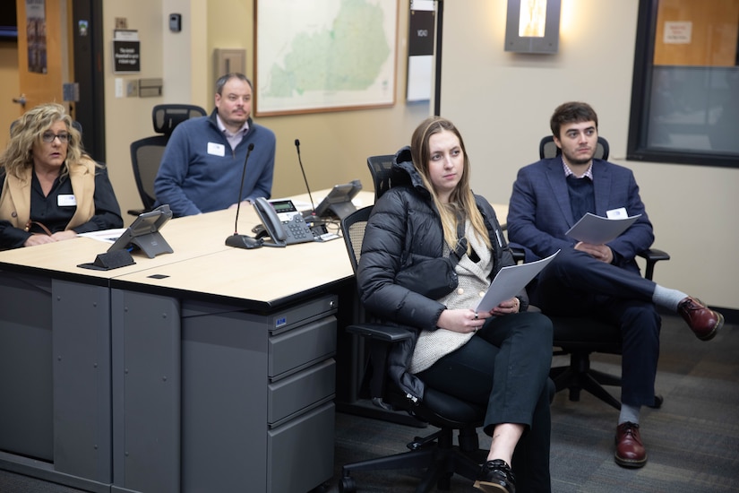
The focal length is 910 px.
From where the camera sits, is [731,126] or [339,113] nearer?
[731,126]

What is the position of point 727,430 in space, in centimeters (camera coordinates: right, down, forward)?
(144, 74, 365)

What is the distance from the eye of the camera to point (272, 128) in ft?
23.1

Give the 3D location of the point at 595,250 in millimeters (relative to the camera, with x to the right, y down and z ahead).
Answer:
(911, 16, 3664)

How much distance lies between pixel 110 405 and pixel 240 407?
444 mm

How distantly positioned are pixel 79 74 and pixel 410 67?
3812mm

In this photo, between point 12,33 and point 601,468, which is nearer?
point 601,468

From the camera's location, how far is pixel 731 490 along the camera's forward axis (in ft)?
10.1

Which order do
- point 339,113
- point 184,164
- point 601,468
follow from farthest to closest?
point 339,113, point 184,164, point 601,468

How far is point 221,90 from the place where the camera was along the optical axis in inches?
180

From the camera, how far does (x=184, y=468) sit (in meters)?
2.83

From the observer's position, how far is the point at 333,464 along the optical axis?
3.11 m

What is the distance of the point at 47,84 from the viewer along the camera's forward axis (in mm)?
6012

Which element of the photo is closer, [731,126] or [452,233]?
[452,233]

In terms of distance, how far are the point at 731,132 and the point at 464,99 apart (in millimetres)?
1542

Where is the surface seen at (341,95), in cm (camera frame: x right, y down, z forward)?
(-24, -131, 791)

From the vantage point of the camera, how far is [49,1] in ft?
19.2

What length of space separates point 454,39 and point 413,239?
2.94m

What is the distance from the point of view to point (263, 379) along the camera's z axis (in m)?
2.66

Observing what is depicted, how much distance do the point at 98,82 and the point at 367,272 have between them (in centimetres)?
375

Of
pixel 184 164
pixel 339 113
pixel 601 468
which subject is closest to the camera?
pixel 601 468

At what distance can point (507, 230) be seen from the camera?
3.90 m

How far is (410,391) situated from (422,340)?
0.16m
